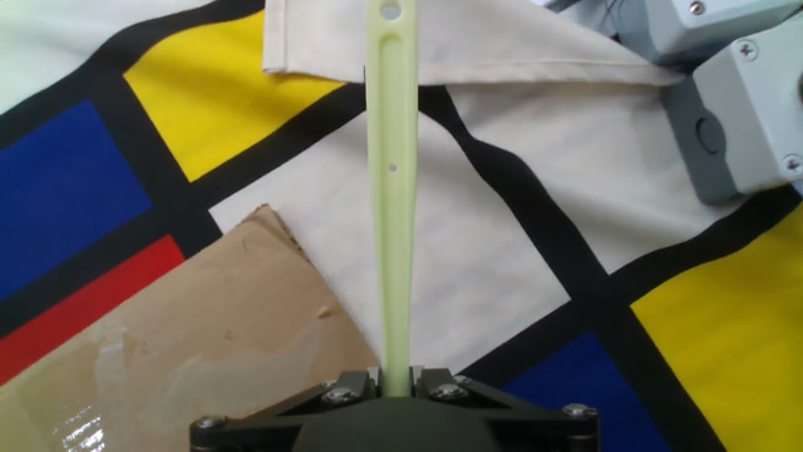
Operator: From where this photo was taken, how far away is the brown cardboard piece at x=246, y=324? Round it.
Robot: About 33 cm.
